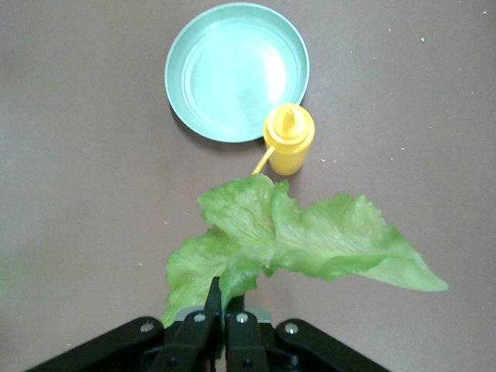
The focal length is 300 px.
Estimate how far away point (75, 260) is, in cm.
43.0
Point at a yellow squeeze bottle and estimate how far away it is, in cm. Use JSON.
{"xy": [288, 125], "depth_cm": 25.8}
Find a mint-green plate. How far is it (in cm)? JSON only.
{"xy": [236, 63], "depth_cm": 42.6}
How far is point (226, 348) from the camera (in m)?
0.096
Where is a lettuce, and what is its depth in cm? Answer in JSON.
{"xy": [339, 236], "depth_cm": 16.2}
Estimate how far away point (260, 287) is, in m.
0.397
